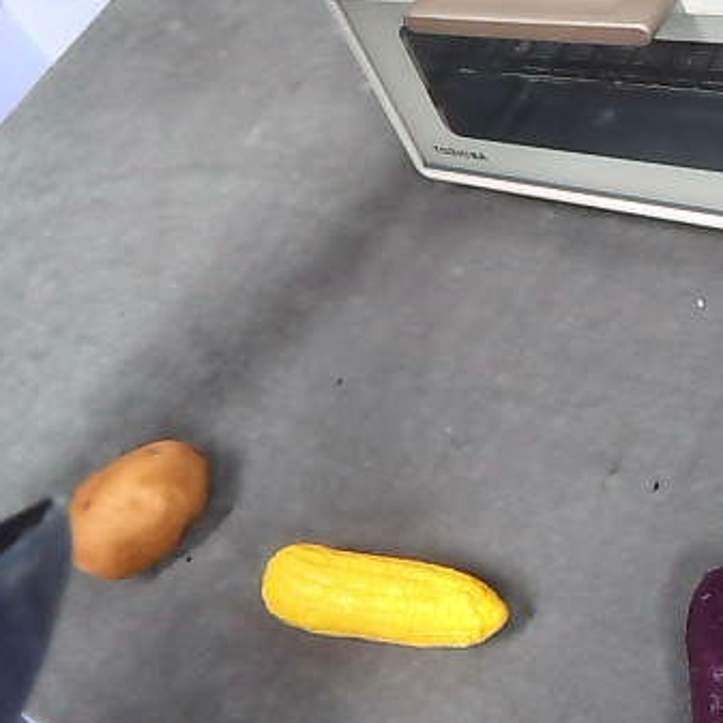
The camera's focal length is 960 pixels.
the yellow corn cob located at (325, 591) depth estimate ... 488 mm
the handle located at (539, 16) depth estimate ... 439 mm
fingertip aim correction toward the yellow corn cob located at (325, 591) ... 45 mm left, 224 mm down
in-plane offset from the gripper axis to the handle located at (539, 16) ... 57 mm right, 49 mm up
